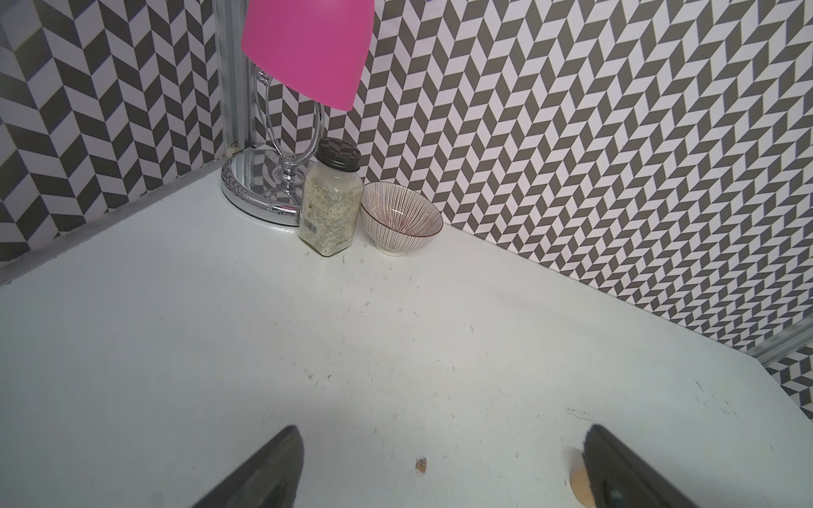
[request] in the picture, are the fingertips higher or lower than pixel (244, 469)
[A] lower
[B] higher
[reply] B
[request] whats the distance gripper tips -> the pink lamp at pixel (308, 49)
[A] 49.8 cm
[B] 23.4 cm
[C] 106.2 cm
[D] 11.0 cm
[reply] B
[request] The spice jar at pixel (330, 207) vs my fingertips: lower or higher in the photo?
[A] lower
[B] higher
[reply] B
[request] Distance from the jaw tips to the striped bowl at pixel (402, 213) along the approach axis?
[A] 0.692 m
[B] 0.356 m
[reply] B
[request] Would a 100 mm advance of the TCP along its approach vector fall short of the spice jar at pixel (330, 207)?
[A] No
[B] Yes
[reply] B
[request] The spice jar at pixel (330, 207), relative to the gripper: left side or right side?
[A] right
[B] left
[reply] B
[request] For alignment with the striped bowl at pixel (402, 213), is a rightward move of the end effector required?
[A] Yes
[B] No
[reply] B
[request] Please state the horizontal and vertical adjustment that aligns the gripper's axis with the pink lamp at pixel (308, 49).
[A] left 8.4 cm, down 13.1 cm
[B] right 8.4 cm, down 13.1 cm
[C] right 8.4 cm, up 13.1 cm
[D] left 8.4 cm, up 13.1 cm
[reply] D
